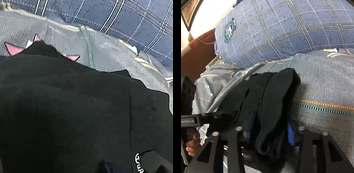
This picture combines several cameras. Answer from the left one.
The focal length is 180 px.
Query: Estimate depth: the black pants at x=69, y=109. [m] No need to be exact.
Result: 0.12 m
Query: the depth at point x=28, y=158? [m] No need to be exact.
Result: 0.10 m
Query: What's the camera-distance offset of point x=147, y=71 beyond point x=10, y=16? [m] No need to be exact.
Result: 0.08 m
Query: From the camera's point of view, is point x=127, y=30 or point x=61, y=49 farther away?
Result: Point x=127, y=30
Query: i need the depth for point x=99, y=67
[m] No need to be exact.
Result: 0.27 m
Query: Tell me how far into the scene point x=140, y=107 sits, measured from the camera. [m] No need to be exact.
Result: 0.17 m
